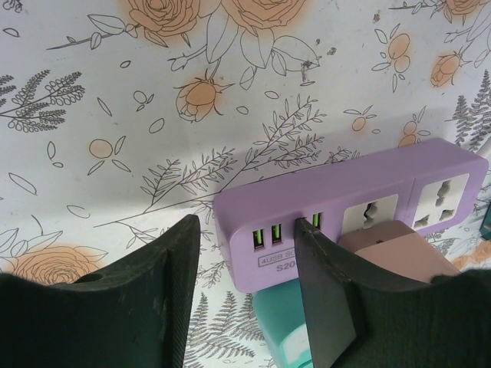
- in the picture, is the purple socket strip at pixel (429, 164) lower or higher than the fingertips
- higher
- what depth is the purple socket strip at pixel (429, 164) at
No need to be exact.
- 6in
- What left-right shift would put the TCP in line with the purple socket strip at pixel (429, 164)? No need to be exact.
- right by 4in
